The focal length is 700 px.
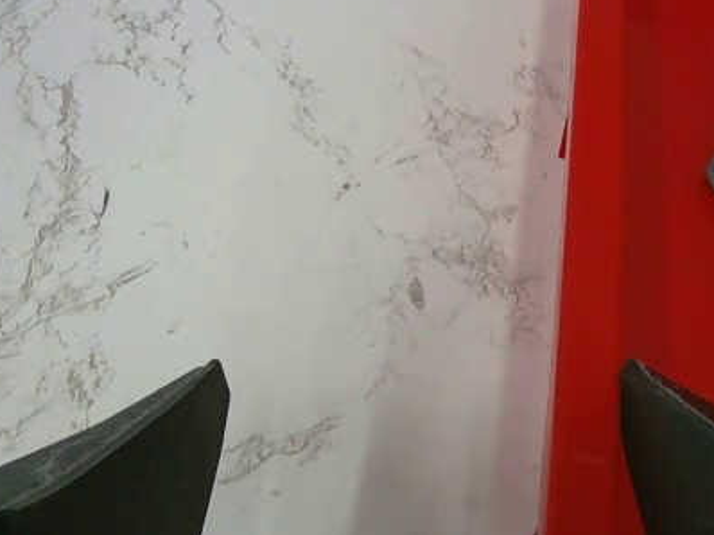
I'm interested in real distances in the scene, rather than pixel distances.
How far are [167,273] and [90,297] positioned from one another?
0.089 feet

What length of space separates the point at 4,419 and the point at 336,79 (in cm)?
18.5

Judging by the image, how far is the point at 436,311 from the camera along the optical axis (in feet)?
0.797

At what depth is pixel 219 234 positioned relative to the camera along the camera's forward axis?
26.8cm

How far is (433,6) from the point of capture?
34.0 centimetres

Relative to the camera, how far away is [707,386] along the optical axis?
21.7 cm

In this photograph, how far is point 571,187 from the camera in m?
0.164

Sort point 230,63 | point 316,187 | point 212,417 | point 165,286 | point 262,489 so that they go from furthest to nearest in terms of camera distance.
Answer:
point 230,63
point 316,187
point 165,286
point 262,489
point 212,417

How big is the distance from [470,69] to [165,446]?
24.1 centimetres

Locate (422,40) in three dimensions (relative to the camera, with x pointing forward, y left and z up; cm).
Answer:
(32.5, -3.1, 10.5)

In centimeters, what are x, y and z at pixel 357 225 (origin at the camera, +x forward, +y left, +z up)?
(26.6, -0.1, 1.6)

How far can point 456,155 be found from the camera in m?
0.284

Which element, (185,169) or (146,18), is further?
(146,18)

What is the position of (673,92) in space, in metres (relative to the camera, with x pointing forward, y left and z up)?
(0.293, -0.137, 0.076)

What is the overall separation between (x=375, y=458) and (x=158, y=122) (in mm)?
172

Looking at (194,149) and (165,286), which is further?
(194,149)

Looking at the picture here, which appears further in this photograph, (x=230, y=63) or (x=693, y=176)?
(x=230, y=63)

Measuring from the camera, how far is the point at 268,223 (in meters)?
0.269

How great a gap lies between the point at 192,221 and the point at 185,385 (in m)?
0.146

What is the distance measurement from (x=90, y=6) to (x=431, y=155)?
187mm

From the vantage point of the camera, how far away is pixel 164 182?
284mm

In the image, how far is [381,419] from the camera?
222 mm

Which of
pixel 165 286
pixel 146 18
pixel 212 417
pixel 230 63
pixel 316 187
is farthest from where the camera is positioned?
pixel 146 18
